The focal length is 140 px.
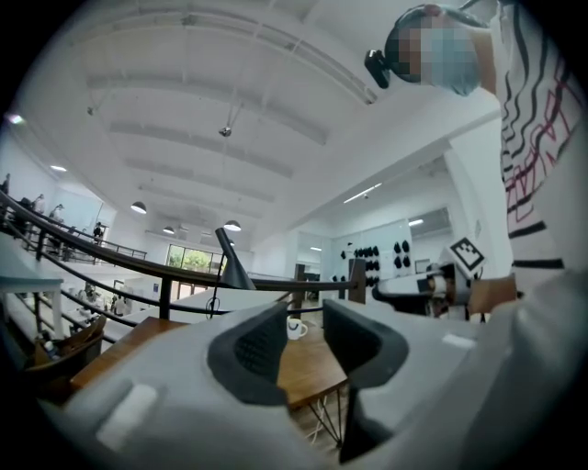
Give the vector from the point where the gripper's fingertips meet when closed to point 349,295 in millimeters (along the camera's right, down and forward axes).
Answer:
(536, 606, 1263)

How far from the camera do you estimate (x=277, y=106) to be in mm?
1978

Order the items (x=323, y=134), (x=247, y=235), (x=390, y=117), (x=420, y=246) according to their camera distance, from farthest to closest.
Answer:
(x=247, y=235)
(x=420, y=246)
(x=323, y=134)
(x=390, y=117)

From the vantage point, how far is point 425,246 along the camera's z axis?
440.1cm

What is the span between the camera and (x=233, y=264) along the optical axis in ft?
1.824

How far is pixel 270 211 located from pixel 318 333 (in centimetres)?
504.7

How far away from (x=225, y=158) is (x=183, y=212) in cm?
435.4

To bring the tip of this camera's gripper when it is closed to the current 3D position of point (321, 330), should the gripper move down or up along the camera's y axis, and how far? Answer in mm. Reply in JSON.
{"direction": "down", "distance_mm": 589}

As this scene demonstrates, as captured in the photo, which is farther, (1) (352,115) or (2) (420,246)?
(2) (420,246)

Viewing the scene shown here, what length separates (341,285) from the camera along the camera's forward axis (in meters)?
1.290

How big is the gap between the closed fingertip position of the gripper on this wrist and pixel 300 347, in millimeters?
688

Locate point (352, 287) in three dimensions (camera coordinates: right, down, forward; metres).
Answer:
(0.580, 0.586, 1.398)

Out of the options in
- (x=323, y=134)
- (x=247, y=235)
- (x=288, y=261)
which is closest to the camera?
(x=323, y=134)

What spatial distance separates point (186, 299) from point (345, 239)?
4344mm

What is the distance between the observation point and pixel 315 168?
9.307ft

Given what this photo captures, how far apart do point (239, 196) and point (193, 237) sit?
3.521 m

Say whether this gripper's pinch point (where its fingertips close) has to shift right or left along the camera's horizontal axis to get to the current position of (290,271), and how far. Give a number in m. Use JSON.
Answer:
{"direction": "left", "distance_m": 0.233}

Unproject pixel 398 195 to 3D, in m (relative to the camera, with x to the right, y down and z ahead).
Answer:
(2.479, -0.951, 2.976)

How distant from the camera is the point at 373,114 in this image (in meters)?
1.546

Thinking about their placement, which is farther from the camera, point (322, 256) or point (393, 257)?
point (322, 256)

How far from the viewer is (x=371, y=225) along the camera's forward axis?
3.583m

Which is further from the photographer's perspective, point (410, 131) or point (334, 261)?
point (334, 261)

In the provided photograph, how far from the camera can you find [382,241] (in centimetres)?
321.7

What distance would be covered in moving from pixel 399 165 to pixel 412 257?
2.215 metres

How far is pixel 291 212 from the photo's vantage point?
11.520 ft

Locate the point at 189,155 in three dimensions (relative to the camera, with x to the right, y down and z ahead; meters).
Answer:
(-3.036, -2.188, 2.971)

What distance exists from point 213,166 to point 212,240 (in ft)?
14.408
